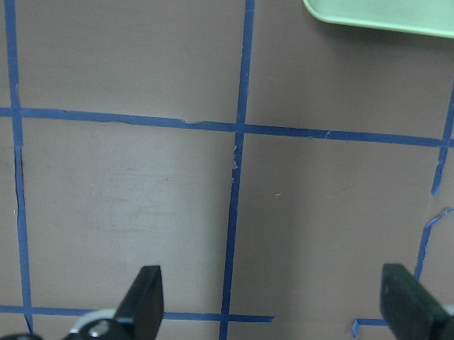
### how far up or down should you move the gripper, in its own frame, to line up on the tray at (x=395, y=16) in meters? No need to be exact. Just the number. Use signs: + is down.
-0.17

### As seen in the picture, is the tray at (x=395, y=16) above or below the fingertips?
above

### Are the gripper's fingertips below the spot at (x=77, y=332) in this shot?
no

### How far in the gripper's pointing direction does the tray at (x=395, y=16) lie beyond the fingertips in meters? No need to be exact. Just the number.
0.27

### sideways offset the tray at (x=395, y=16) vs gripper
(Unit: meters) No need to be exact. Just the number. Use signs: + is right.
0.14

